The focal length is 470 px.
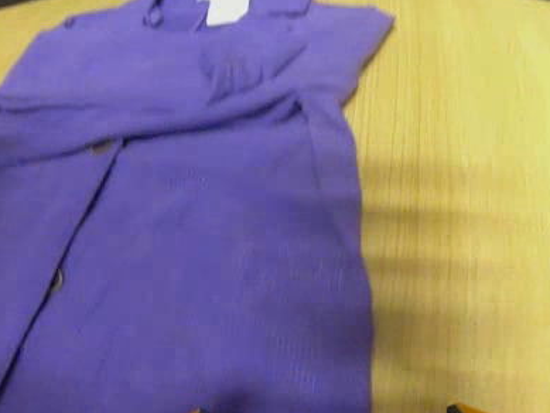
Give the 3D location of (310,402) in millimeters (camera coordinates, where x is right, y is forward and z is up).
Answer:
(16, 198, -106)

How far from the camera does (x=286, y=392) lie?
202 millimetres

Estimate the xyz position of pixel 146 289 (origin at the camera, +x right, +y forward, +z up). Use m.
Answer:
(-0.072, 0.242, -0.051)

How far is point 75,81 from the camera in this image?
37.2 centimetres

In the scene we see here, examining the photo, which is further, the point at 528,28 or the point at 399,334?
the point at 528,28

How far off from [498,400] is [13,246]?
0.31 meters

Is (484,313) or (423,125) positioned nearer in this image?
(484,313)

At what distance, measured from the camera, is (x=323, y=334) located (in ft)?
0.72

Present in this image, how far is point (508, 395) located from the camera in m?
0.20

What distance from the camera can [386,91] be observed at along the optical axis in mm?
357

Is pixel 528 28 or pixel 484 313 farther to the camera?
pixel 528 28

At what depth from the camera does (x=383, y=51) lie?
1.304 ft

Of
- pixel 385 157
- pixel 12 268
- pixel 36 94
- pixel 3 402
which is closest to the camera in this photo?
pixel 3 402

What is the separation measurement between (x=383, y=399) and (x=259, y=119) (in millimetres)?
222

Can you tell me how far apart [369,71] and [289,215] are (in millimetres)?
193

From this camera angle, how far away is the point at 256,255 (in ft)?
0.82

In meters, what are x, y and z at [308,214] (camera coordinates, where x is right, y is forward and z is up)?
(0.020, 0.265, -0.005)

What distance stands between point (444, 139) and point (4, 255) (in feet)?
1.06

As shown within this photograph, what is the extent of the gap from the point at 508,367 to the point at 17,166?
375 millimetres

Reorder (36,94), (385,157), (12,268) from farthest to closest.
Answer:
(36,94) > (385,157) > (12,268)

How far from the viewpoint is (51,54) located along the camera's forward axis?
43.1 centimetres

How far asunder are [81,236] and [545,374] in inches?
11.31

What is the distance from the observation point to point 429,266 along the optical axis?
250 mm
